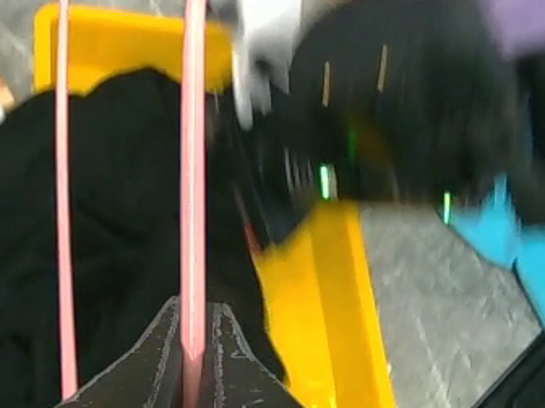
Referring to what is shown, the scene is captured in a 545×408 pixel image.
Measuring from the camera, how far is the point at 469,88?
238 millimetres

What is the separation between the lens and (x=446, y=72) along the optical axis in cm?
23.3

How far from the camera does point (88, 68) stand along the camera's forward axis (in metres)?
0.539

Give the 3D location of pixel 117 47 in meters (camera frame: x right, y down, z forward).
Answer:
(-0.129, -0.130, 0.527)

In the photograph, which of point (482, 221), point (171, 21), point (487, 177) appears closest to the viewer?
point (487, 177)

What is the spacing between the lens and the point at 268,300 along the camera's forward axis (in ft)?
1.696

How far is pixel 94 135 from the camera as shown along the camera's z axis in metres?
0.448

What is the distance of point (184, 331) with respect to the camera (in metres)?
0.116

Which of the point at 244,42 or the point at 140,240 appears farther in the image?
the point at 140,240

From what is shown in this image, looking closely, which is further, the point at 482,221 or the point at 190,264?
the point at 482,221

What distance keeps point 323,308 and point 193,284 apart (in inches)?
16.64

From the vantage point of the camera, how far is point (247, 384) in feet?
0.299

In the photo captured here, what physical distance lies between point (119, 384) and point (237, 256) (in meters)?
0.355

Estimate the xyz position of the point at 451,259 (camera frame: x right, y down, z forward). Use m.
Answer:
(0.168, 0.053, 0.608)

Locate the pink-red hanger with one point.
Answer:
(193, 91)

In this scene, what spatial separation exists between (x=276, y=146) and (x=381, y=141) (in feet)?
0.250

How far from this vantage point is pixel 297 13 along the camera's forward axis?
329 millimetres

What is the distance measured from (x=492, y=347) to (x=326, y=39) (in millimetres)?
428
